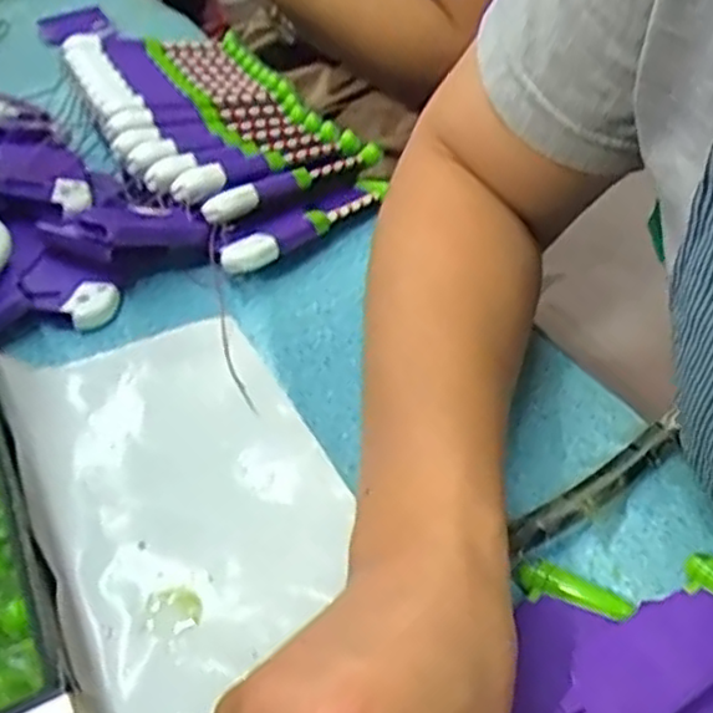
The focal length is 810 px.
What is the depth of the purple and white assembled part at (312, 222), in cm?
45.8
